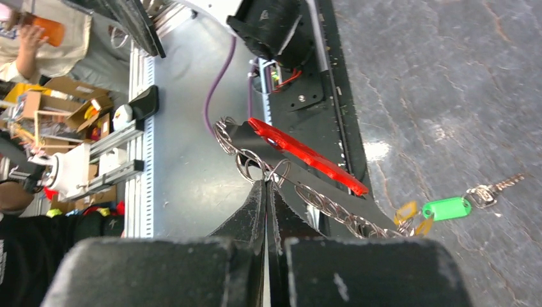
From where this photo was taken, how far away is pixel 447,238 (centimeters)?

It's about 31.3 cm away.

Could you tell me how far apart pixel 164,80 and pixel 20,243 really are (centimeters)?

roughly 64.1 cm

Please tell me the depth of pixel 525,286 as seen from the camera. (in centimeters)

Approximately 27.2 cm.

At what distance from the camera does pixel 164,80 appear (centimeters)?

Pixel 164,80 sits about 70.6 cm away.

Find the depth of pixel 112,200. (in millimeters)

Somewhere near 2303 mm.

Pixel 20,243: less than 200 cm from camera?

yes

